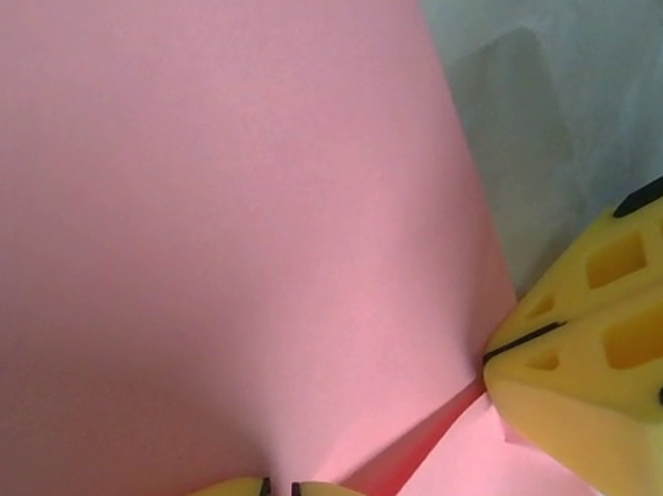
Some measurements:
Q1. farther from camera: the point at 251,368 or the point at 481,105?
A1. Seen from the camera, of the point at 251,368 and the point at 481,105 the further one is the point at 481,105.

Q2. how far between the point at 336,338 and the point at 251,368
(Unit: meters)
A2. The real-world distance between the point at 336,338 and the point at 251,368 is approximately 0.015 m.

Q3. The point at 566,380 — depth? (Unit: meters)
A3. The camera sees the point at 566,380 at a depth of 0.097 m.

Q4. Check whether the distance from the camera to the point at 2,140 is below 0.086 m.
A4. yes

